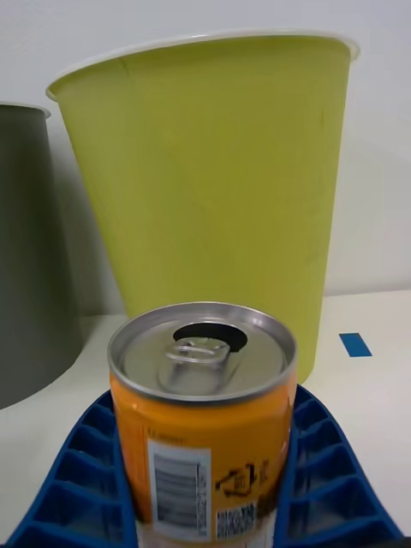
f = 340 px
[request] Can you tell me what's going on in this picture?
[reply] A blue gripper is around an opened orange drink can, with a yellow-green bin and a dark gray bin standing behind it against a white wall.
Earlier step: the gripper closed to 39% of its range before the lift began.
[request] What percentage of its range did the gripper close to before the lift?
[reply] The gripper closed to 39% of its range.
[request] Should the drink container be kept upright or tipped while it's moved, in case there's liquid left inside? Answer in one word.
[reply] Upright
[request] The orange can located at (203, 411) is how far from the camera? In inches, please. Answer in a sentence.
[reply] That's 3.2 in.
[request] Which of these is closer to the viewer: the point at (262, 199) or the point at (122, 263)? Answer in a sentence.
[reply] The closer one is the point at (262, 199).
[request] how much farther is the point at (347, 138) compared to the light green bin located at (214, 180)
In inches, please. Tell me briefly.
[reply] About 6.2 in.
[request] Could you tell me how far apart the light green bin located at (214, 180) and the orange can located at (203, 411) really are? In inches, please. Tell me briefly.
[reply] ~4.9 in
